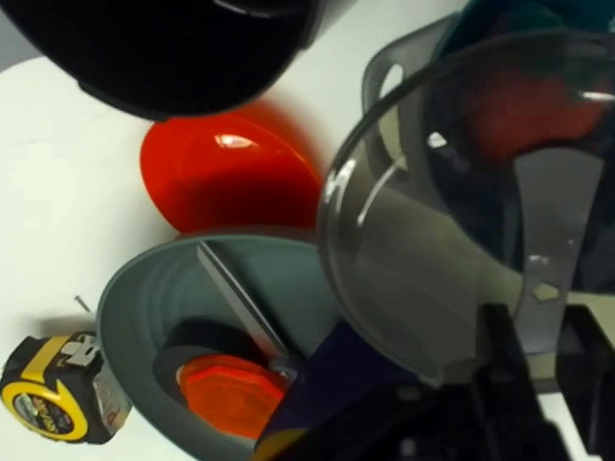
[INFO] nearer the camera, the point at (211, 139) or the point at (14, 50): point at (14, 50)
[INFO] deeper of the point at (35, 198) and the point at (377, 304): point at (35, 198)
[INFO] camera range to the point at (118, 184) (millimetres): 367
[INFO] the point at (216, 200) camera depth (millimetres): 330
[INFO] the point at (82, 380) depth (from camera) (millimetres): 411
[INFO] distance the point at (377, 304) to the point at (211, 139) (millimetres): 157
